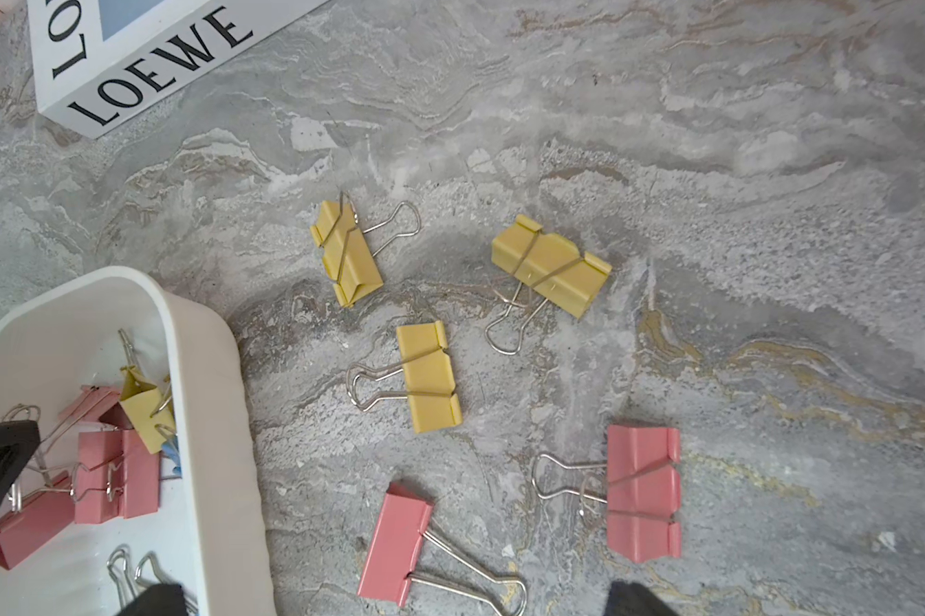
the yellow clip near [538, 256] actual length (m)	0.05
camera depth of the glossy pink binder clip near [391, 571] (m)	0.23
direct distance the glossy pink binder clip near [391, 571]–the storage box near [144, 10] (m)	0.35
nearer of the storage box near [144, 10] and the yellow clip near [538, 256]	yellow clip
